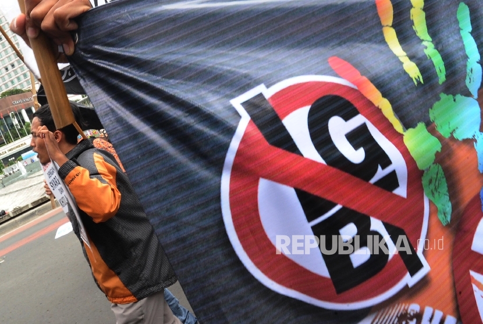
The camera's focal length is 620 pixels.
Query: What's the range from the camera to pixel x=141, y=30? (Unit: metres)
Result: approximately 2.15m
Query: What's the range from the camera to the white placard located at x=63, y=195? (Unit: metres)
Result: approximately 2.52m
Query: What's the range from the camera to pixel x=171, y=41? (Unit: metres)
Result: approximately 2.15m
